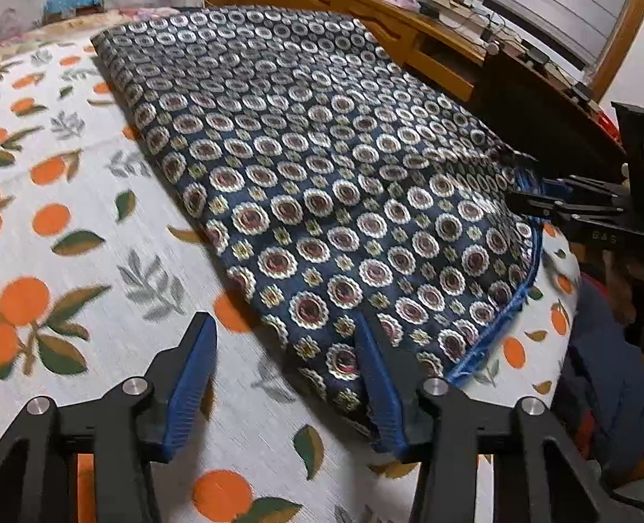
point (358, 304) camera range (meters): 0.148
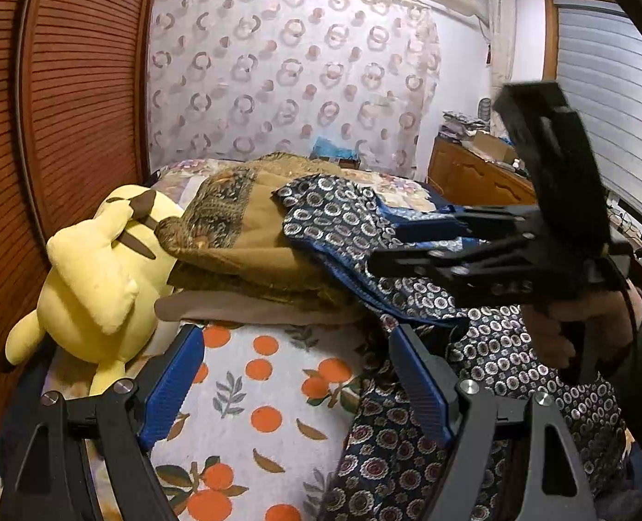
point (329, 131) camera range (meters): 1.911
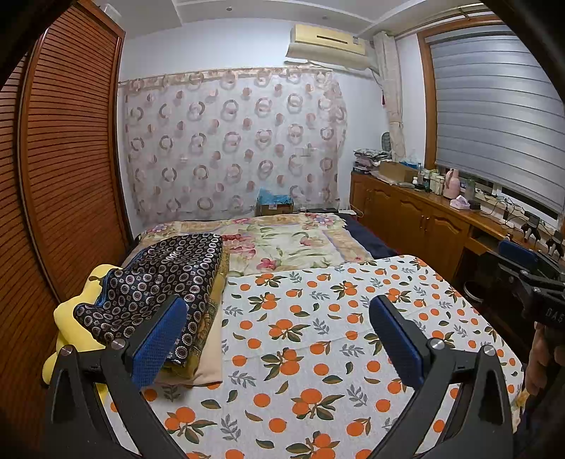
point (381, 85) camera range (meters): 1.708
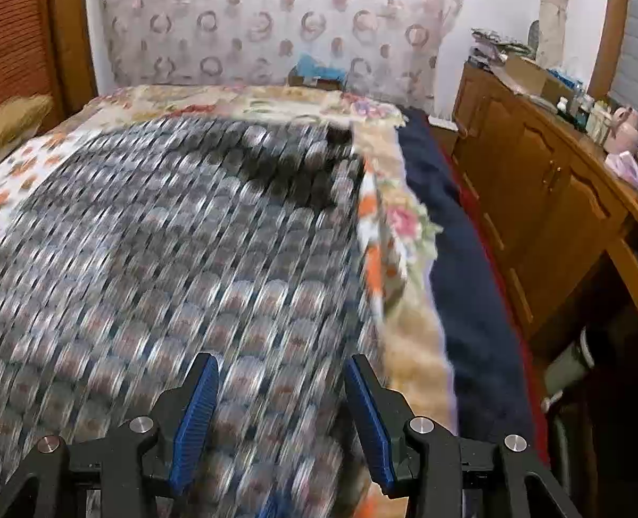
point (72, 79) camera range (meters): 1.278
